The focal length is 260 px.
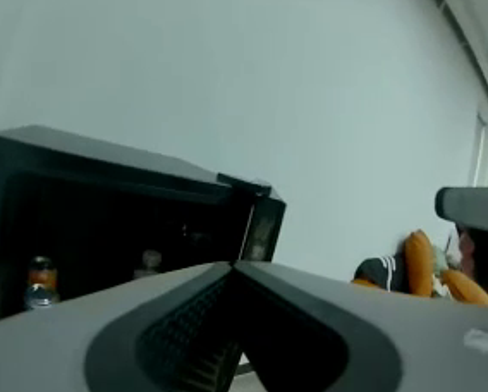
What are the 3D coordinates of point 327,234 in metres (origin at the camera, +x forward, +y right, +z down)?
(1.292, 0.412, 0.199)

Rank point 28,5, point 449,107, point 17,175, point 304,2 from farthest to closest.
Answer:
1. point 449,107
2. point 304,2
3. point 28,5
4. point 17,175

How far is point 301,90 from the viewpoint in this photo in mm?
974

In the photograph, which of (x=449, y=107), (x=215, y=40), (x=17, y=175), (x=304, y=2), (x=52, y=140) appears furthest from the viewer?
(x=449, y=107)

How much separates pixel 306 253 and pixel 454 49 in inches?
98.55

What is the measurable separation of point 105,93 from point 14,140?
0.454 metres

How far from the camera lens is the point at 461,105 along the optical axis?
2.189 m

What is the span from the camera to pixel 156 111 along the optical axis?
2.282ft

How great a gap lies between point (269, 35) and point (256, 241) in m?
0.789

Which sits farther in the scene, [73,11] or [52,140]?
[73,11]

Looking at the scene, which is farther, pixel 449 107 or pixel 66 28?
pixel 449 107

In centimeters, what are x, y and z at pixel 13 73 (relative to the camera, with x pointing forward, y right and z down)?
(44.8, -57.2, -27.8)

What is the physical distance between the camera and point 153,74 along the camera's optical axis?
658 mm

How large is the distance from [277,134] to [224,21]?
456 mm

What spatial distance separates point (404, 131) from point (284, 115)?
1.065m

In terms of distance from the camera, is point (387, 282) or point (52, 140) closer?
point (52, 140)

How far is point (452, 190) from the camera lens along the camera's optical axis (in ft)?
0.555

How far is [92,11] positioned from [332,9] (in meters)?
1.013

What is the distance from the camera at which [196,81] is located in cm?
73.6

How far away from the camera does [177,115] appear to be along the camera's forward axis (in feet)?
2.413

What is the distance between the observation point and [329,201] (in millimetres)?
1234

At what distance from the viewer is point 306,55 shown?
0.946 metres

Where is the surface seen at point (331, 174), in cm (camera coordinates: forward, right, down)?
(119.3, 40.6, -9.2)
